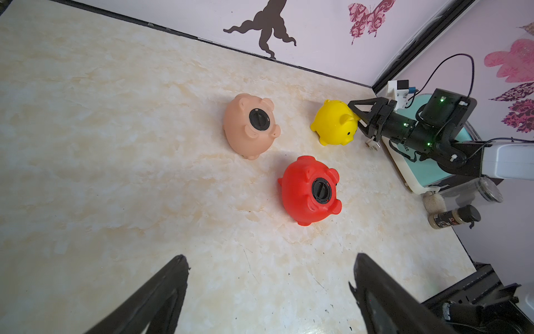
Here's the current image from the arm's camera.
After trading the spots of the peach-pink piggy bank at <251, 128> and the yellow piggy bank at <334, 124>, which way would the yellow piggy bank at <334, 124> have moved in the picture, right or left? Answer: left
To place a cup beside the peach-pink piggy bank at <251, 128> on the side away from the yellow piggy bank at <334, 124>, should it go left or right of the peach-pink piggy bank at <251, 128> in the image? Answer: left
